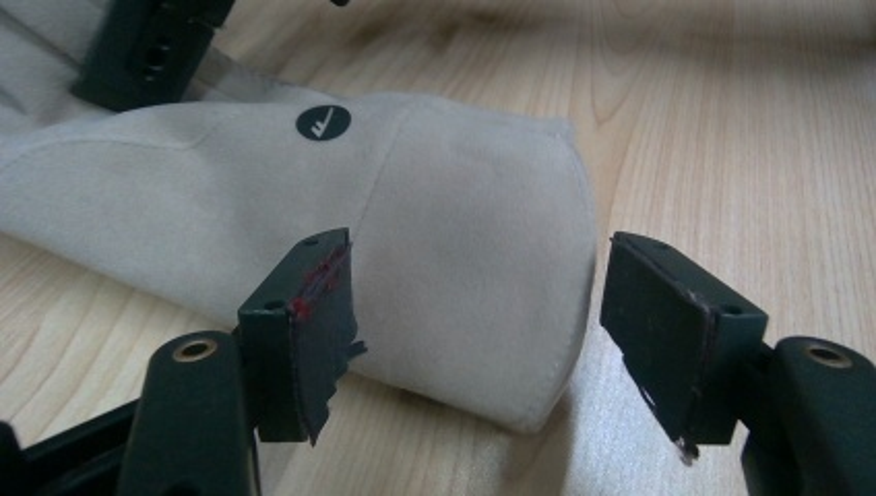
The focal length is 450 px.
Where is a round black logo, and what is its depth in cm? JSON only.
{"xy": [323, 122], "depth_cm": 11.2}
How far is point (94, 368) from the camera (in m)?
0.116
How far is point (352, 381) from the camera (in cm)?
11.6
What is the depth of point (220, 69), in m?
0.153
